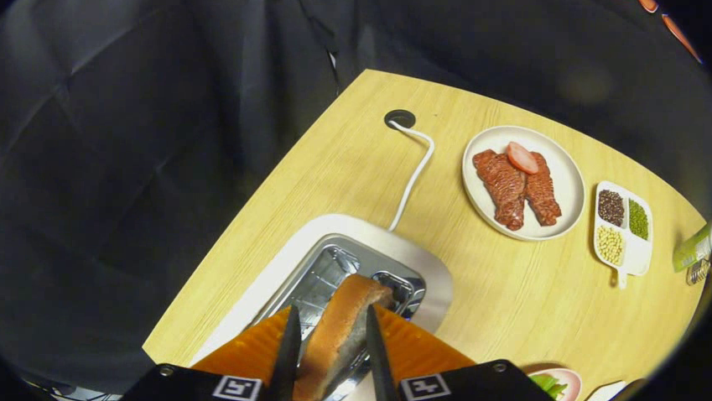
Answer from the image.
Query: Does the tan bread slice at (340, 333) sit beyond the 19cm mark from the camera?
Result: nope
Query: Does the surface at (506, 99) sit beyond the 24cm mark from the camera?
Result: yep
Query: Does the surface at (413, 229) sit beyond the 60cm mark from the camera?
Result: nope
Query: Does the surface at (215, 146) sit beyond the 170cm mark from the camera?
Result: nope
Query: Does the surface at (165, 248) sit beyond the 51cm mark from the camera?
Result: yep
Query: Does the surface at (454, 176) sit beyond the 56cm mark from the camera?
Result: nope
